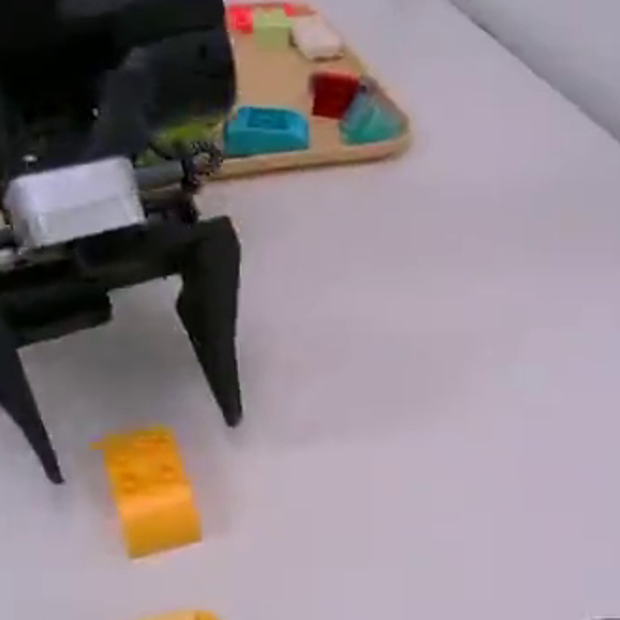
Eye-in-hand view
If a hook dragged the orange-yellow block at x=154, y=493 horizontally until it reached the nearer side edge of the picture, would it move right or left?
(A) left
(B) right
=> A
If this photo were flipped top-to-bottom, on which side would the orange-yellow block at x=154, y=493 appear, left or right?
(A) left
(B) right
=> A
